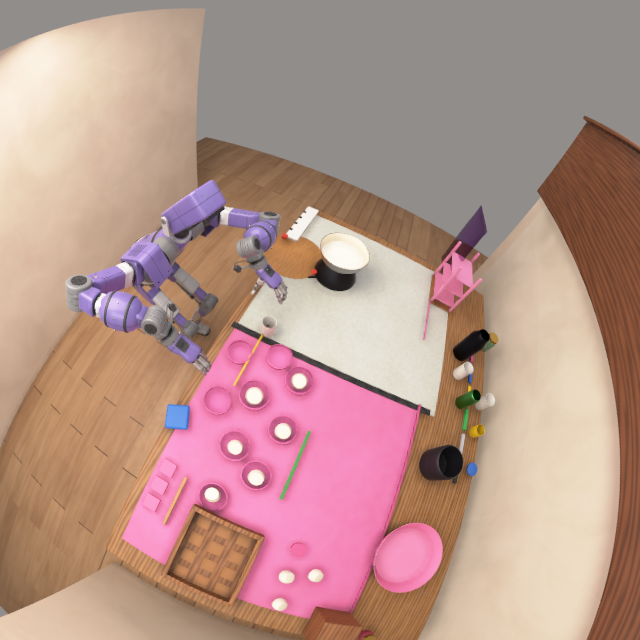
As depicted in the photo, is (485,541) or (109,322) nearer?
(109,322)

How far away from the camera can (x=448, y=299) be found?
1.582 meters

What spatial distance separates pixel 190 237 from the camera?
3.319 ft

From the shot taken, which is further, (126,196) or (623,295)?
(126,196)

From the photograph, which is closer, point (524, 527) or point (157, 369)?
point (524, 527)

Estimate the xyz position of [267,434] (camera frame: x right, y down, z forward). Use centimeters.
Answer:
(-20.5, 44.6, 101.1)

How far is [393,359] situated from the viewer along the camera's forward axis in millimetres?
1326

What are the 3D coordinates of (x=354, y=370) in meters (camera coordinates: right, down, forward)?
(0.157, 0.229, 1.246)

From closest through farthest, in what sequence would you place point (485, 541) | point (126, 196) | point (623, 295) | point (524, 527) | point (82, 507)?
1. point (623, 295)
2. point (524, 527)
3. point (485, 541)
4. point (82, 507)
5. point (126, 196)

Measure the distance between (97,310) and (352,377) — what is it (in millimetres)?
1027

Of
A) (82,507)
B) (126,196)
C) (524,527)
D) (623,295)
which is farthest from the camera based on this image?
(126,196)

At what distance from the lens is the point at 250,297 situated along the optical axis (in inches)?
52.06

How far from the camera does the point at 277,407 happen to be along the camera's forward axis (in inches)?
42.43

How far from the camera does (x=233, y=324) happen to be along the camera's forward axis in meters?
1.214

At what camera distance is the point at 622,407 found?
482mm

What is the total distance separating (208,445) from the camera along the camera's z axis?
929 mm

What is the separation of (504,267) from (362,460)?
181.3cm

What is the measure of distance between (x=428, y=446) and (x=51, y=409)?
8.041ft

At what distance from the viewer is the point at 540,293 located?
4.333 feet

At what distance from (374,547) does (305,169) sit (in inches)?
155.31

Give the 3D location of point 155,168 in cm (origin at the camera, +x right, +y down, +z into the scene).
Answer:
(-139.9, -128.9, 184.0)

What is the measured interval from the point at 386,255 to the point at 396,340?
611mm

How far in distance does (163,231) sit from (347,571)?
1492 millimetres
